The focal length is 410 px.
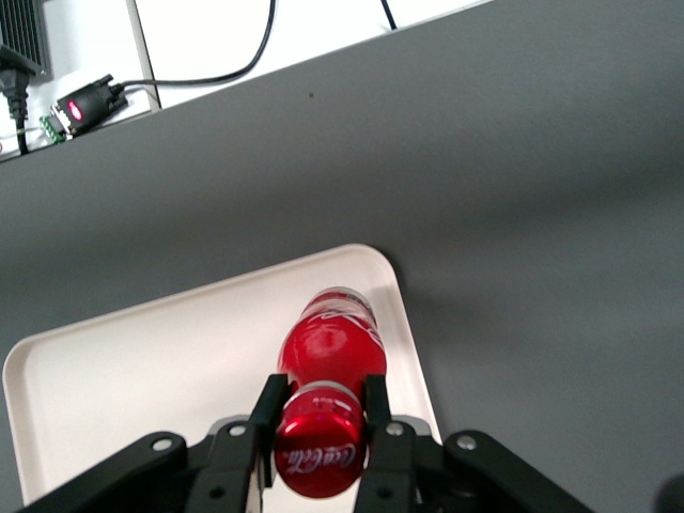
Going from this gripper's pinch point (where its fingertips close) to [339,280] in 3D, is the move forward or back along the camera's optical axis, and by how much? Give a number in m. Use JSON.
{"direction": "forward", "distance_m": 0.195}

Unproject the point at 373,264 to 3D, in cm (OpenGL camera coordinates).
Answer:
(2.2, -0.6, -34.8)

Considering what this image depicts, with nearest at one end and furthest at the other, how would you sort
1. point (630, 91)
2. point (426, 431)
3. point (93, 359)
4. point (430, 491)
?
point (430, 491) → point (426, 431) → point (630, 91) → point (93, 359)

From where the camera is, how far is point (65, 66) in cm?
41.5

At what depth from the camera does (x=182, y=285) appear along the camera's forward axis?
0.369m

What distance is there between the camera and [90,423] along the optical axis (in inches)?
14.55

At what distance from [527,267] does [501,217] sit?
46 millimetres

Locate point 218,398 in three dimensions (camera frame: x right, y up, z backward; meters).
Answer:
(-0.112, -0.123, -0.357)

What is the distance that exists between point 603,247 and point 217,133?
345 millimetres

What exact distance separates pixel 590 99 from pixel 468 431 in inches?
13.28

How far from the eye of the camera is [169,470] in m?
0.101

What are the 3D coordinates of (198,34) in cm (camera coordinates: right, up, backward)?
(-14.5, 21.8, -39.9)

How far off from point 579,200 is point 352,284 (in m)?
0.199

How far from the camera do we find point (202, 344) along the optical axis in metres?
0.362

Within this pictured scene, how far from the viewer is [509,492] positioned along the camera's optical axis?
0.084 meters

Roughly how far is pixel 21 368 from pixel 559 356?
1.563 ft

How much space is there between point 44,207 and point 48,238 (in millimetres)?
31

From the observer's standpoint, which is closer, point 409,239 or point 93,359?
point 409,239

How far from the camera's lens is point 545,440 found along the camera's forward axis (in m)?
0.324

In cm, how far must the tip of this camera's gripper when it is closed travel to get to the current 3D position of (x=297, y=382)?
1.4

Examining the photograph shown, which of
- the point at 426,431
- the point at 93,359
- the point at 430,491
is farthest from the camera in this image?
the point at 93,359

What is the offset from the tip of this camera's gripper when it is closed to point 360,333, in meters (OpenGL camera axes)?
(0.015, 0.022, -0.014)

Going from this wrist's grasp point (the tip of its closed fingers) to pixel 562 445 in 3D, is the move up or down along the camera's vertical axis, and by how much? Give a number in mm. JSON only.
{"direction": "down", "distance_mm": 95}

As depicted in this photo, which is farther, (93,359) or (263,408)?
(93,359)

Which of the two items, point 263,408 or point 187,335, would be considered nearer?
point 263,408

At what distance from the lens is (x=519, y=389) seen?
0.329m

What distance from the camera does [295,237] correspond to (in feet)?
1.180
